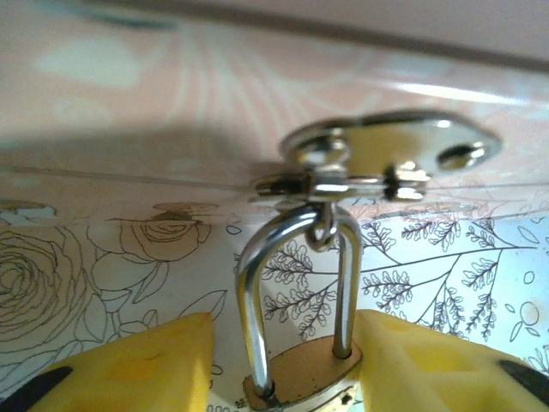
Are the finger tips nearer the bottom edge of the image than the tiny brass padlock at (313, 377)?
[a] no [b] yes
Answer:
a
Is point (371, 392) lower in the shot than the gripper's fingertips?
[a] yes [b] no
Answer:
a
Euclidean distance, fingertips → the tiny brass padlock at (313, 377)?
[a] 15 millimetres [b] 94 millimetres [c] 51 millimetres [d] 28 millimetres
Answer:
a
